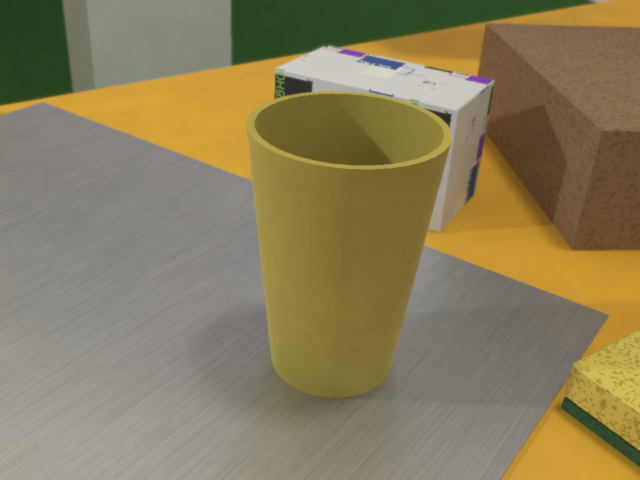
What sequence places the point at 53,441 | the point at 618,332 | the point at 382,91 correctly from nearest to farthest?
1. the point at 53,441
2. the point at 618,332
3. the point at 382,91

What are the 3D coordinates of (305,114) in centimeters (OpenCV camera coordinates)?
(-0.6, -5.2, 31.2)

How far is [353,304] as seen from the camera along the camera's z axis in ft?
0.93

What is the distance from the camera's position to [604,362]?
306mm

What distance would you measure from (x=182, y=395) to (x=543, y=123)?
0.29 metres

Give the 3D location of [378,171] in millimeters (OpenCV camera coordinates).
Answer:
(19, -23, 251)

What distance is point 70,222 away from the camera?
428 mm

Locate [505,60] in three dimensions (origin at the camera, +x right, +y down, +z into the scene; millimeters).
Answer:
(132, -128, 539)

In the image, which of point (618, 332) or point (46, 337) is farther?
point (618, 332)

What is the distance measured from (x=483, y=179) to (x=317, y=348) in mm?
254

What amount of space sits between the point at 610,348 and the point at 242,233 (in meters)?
0.20

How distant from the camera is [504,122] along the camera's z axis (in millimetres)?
541

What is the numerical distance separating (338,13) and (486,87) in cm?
409.8

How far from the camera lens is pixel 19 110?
57.0 cm

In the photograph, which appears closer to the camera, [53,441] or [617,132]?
[53,441]

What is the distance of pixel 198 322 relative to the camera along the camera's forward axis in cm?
35.4

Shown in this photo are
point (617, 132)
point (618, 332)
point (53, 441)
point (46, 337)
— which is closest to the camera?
point (53, 441)

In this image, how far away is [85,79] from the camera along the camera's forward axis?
1.96 m

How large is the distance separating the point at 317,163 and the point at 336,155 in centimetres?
7.3

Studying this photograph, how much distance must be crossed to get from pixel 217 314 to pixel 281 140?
9.8cm

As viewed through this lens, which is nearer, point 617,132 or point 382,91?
point 617,132

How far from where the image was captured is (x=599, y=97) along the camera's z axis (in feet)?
1.45

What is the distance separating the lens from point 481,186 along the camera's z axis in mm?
501
